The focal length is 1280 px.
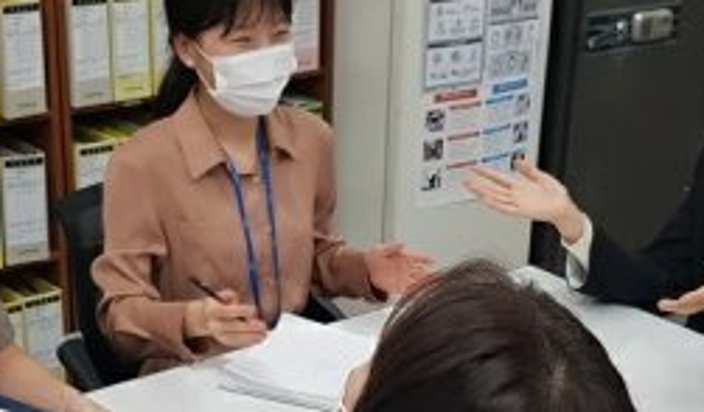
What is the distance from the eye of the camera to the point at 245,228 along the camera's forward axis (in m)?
2.19

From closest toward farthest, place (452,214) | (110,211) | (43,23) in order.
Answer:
(110,211) → (43,23) → (452,214)

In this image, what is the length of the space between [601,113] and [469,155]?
0.46 meters

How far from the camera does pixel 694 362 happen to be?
6.59 ft

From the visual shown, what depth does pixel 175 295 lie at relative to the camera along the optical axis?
2.20m

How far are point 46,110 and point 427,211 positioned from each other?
1.08 meters

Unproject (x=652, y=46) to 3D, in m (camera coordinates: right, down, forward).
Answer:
(0.88, -0.47, 3.75)

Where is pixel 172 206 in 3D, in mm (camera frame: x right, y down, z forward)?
(-297, 0, 2133)

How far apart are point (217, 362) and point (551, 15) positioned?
203cm

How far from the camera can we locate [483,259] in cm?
96

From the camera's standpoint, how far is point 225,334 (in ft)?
6.22

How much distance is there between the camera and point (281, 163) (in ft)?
7.35

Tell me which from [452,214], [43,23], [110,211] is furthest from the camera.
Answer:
[452,214]

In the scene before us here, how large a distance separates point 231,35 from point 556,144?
5.99 feet

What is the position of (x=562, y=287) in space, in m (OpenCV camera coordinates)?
(0.38, 0.15, 2.29)

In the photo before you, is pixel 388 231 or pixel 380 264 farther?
pixel 388 231

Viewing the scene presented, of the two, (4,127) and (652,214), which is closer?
(4,127)

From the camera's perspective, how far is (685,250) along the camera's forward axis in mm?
2294

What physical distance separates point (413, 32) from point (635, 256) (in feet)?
4.24

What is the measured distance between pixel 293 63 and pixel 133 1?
115cm

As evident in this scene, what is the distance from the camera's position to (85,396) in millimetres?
1799

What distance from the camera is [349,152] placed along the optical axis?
3.63m

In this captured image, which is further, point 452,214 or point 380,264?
point 452,214
